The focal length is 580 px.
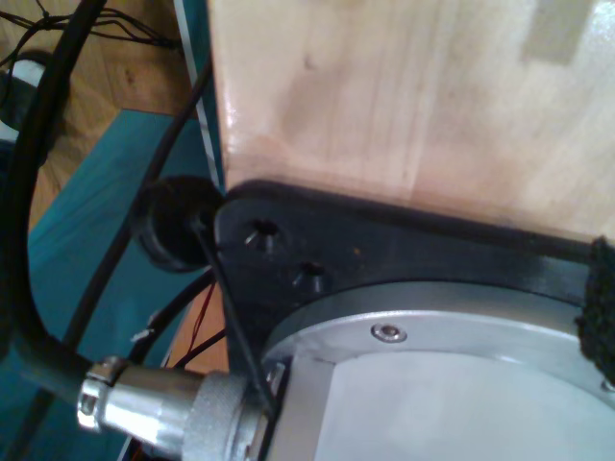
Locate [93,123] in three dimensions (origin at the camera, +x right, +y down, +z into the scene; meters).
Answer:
(-0.431, -0.226, 1.202)

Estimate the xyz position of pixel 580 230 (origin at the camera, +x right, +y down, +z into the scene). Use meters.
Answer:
(0.057, -0.001, 0.121)

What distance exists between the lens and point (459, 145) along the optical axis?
4.44 inches

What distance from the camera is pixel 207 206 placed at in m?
0.148

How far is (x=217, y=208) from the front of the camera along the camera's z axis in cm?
14.8

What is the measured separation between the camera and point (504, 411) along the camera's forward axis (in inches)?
5.11

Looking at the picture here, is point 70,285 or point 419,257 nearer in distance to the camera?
point 419,257

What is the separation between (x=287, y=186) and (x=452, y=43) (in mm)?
48

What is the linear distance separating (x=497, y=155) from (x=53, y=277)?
878 mm

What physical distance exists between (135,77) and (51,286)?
431 millimetres

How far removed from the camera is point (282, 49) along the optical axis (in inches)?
4.17

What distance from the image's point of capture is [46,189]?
139.6 centimetres

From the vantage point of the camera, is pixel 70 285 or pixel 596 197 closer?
pixel 596 197

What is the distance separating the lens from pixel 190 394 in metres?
0.150

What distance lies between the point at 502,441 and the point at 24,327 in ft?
0.431

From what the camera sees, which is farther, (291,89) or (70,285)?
(70,285)

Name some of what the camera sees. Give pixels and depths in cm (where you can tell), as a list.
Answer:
- thick black robot cable [15, 240]
- black mounting plate [365, 259]: 13.5 cm

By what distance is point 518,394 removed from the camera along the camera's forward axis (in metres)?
0.130
